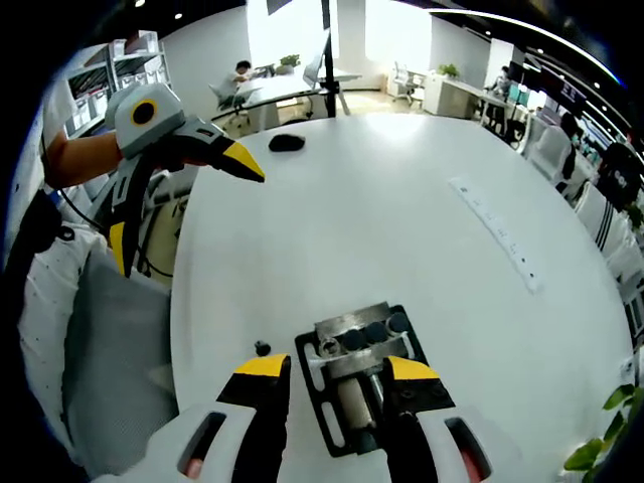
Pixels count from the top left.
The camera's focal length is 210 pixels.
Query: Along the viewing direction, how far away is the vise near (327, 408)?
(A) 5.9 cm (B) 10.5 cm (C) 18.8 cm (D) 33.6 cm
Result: C
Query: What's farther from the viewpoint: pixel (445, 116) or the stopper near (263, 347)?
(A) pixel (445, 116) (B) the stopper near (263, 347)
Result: A
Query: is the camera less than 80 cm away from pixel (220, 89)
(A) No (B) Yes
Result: A
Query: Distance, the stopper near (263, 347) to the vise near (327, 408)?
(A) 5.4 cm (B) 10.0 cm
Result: B
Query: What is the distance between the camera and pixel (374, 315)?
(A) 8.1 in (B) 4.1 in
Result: A
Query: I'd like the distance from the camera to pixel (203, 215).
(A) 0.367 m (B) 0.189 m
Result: A
